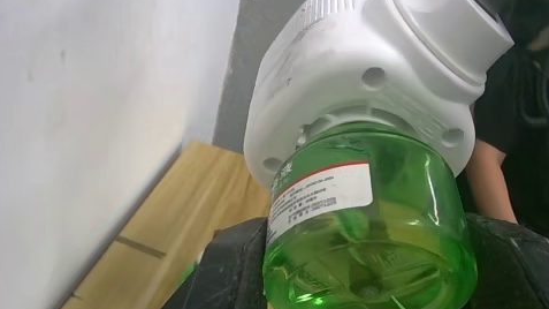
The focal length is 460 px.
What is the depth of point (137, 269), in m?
0.372
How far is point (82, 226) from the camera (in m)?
0.337
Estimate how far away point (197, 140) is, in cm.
64.8
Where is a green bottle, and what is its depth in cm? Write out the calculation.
Position in the image: (368, 254)
Edge pixels: (268, 230), (466, 230)
Size in pixels = 466 - 268 = 198 px
Actual size ~ 3.7 cm
Depth = focal length * actual size / size in pixels = 460 * 3.7 / 198 = 8.6 cm
